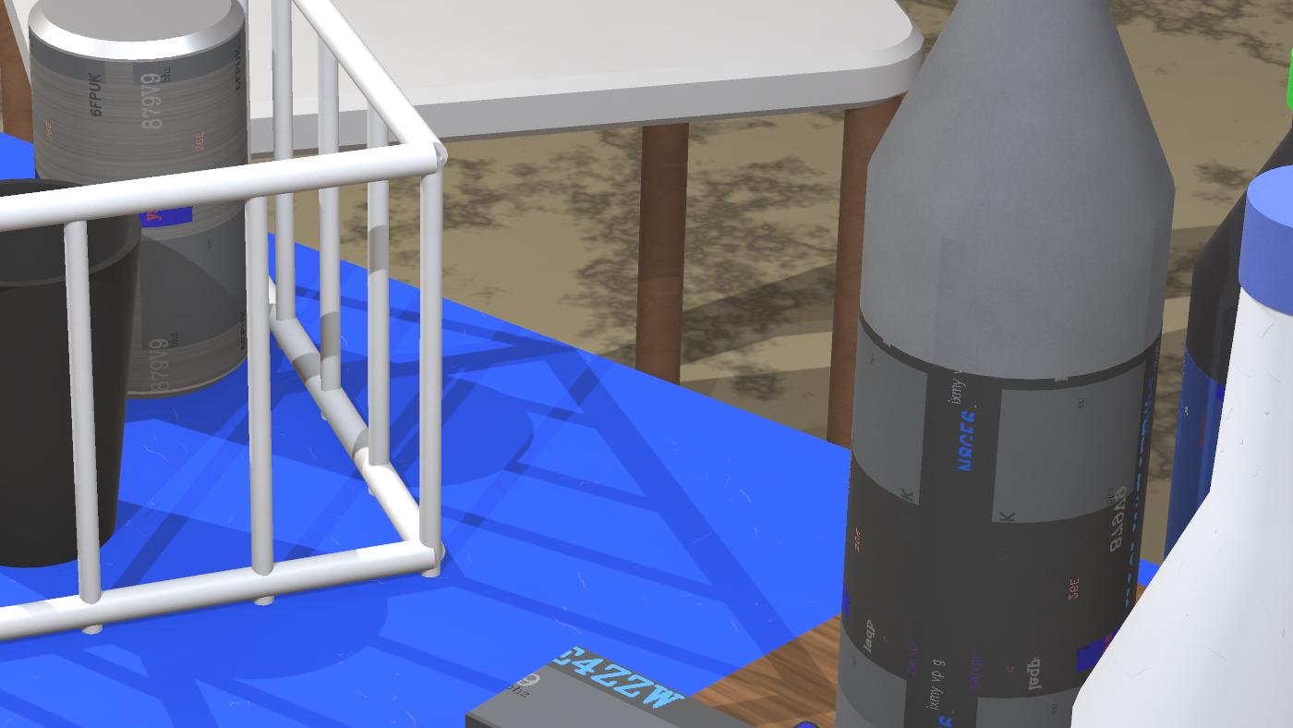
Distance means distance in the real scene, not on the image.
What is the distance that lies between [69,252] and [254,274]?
53 mm

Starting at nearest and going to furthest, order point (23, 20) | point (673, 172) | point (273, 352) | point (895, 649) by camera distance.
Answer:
point (895, 649)
point (273, 352)
point (23, 20)
point (673, 172)

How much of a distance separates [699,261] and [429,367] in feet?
5.537

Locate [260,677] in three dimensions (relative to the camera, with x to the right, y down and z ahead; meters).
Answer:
(-0.108, 0.088, 1.155)

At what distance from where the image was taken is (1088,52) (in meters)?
0.987

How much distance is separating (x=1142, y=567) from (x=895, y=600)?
19.5 cm

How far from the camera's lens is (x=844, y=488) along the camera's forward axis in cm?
125.9

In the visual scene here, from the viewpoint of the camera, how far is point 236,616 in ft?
3.881

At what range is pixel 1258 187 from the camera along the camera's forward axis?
0.750m

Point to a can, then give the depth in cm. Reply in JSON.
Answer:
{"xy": [151, 122], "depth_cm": 124.8}

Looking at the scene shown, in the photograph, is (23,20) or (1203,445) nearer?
(1203,445)

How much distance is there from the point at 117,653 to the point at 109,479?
0.211 feet

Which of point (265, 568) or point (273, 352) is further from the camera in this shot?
point (273, 352)

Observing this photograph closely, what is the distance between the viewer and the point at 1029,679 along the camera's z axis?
3.429ft

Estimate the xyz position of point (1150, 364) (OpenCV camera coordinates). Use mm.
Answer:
(125, 0, 1025)

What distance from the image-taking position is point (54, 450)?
1.183 meters

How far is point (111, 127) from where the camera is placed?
4.094ft

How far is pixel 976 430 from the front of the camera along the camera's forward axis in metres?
1.012
